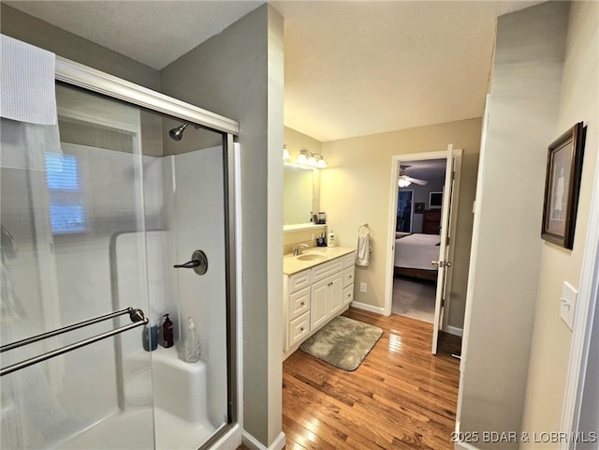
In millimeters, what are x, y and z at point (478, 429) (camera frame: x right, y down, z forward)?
(996, 1136, 1302)

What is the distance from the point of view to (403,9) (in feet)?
3.80

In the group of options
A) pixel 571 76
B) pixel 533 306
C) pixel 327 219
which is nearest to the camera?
pixel 571 76

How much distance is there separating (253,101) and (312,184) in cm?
216

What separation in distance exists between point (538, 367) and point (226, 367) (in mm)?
1554

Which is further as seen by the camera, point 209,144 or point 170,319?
point 170,319

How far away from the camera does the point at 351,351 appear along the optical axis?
2.30 metres

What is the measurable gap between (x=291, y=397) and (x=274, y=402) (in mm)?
505

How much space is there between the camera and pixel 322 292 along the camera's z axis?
253cm

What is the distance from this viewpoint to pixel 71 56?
137 cm

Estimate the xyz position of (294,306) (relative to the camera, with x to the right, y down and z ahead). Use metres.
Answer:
(-0.05, 0.74, 2.13)

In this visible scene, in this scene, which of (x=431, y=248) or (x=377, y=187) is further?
(x=431, y=248)

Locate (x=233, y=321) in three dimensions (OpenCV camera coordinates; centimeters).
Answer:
(-38, 55, 135)

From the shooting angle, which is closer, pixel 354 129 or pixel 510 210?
pixel 510 210

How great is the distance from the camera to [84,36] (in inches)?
54.4

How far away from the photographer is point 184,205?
5.35ft

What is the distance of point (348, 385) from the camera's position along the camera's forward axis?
1.87 m

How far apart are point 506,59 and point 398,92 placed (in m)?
0.88

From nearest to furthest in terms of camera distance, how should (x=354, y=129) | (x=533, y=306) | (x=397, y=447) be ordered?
(x=533, y=306)
(x=397, y=447)
(x=354, y=129)

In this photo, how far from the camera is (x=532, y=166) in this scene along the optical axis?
113 cm

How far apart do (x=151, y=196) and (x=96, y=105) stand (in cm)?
68

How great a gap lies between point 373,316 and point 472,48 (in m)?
2.78

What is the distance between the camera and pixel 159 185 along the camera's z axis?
5.50ft
